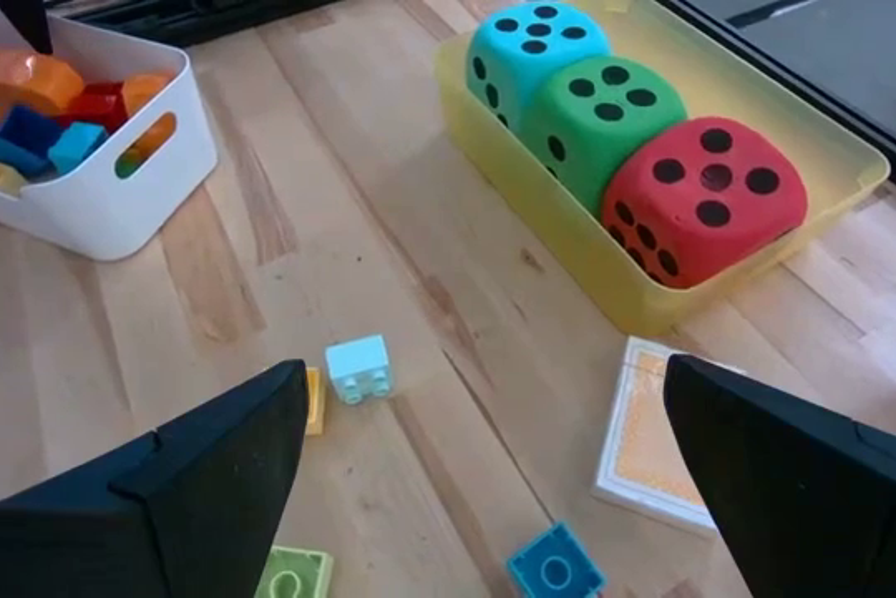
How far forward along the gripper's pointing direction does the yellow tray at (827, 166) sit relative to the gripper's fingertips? Estimated 0.272 m.
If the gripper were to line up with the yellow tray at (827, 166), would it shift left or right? I'm going with right.
